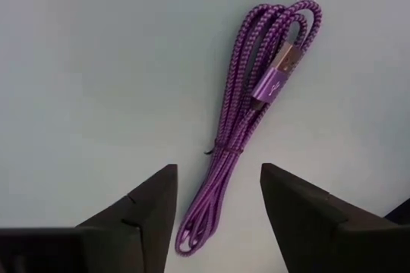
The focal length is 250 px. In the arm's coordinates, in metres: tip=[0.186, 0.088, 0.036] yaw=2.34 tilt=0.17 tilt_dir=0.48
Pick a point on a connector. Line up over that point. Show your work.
Connector: pixel (272, 79)
Spot straight below the gripper: (223, 135)
Error right in the picture ≈ 0.022 m
Error up in the picture ≈ 0.034 m
Picture right, in the arm's axes = (cos(yaw), sin(yaw)) = (cos(2.34), sin(2.34)) = (-0.696, 0.718)
Picture up, in the arm's axes = (-sin(yaw), cos(yaw)) = (-0.718, -0.696)
Move = error right × picture right + error up × picture up = 0.022 × (-0.696, 0.718) + 0.034 × (-0.718, -0.696) = (-0.040, -0.008) m
Target = tip + move = (0.186, 0.088) + (-0.040, -0.008) = (0.146, 0.080) m
Distance to move = √((-0.040)² + (-0.008)²) = 0.041 m
Lined up before moving (within 0.02 m)? 0.041 ≥ 0.02, so no
